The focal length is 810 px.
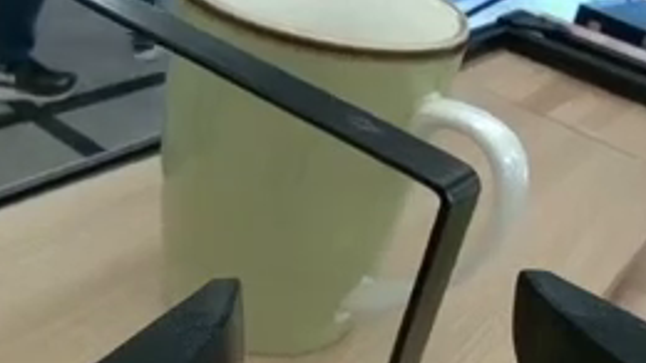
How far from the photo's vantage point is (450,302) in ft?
1.096

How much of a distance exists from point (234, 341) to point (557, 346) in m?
0.037

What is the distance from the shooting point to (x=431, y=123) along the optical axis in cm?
23.7

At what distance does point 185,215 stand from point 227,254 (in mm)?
21

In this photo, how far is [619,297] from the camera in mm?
455

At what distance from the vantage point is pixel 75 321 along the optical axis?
0.902ft

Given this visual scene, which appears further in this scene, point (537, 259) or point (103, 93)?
point (103, 93)

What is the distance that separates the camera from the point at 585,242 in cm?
40.4

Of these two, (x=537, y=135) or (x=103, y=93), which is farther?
(x=103, y=93)

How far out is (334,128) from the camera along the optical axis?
134 mm

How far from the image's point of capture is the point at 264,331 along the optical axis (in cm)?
27.6

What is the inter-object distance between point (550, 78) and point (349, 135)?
671 millimetres

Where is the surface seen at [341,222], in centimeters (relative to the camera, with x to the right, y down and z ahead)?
(0.6, 1.3, 25.4)

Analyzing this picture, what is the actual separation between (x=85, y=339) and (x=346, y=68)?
130 mm

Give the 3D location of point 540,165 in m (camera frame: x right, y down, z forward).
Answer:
(0.127, -0.010, 0.474)

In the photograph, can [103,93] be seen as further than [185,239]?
Yes

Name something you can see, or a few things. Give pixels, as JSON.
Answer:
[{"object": "white mug", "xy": [306, 140]}]

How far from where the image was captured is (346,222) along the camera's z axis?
0.837ft
